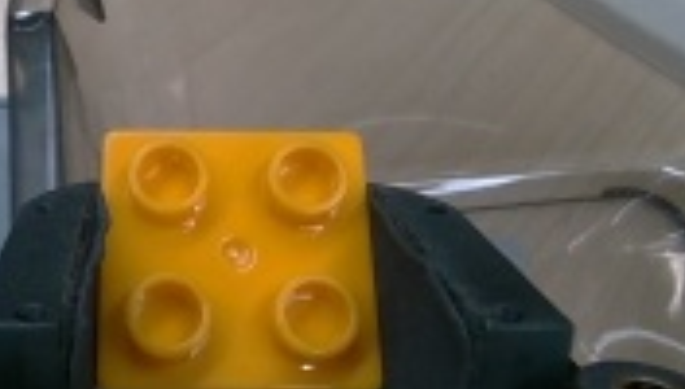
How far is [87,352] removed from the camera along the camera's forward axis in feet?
0.270

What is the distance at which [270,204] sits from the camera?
0.108 meters

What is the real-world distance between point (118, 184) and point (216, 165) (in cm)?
1.3

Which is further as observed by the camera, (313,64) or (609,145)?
(609,145)

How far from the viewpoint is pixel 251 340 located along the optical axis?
9.9 cm

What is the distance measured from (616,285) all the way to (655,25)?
8.5 centimetres

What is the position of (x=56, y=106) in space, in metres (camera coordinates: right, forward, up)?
(-0.057, 0.163, 0.018)

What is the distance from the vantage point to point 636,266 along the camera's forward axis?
12.11 inches

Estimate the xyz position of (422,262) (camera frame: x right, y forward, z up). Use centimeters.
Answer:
(0.8, 9.1, -0.7)

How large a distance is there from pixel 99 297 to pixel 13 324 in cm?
2.1

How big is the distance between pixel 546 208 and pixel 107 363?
23.8 centimetres

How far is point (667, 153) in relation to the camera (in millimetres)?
329

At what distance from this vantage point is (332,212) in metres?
0.108

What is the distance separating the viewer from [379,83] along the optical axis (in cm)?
26.3

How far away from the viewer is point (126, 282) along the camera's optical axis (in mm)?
99

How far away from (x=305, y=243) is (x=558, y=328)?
0.037 m

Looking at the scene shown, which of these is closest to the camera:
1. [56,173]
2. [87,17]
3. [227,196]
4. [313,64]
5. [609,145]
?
[227,196]

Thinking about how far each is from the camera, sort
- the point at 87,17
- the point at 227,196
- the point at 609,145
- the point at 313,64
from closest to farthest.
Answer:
the point at 227,196
the point at 87,17
the point at 313,64
the point at 609,145

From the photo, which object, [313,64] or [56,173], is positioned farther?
[313,64]

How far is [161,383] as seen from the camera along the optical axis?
9.4 centimetres

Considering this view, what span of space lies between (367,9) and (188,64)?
0.049 meters

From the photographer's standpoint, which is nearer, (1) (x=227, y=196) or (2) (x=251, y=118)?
(1) (x=227, y=196)

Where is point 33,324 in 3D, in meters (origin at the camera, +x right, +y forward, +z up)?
(-0.028, 0.072, -0.012)
